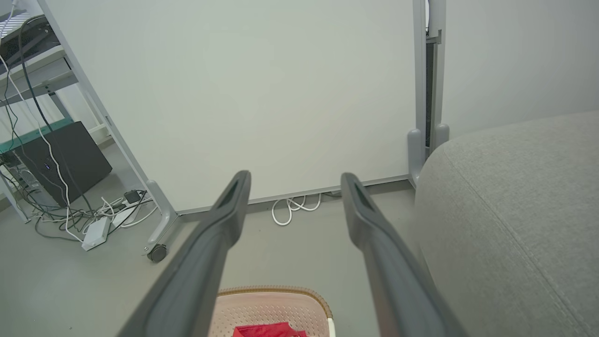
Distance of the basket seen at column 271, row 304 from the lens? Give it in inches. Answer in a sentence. The camera is 18.8 inches from the basket seen at column 271, row 304.
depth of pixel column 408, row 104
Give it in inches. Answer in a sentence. Its depth is about 26.4 inches.
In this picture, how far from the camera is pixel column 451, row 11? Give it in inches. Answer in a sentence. Its depth is about 21.6 inches.
